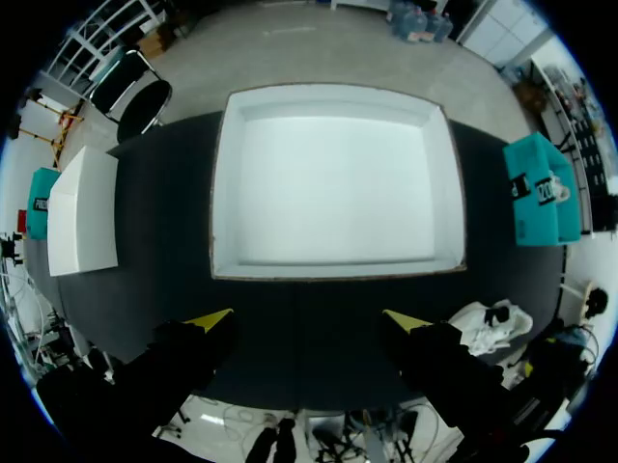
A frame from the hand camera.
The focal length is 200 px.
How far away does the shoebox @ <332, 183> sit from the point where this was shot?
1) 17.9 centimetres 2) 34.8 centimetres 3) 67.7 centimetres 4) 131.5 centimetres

2)

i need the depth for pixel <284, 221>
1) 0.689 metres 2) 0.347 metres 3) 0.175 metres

2)

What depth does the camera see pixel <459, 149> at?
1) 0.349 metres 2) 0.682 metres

1)

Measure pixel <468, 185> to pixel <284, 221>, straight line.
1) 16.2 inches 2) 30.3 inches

1)

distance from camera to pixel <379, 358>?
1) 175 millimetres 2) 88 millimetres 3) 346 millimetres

3)

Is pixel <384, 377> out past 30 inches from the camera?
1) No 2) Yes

1)

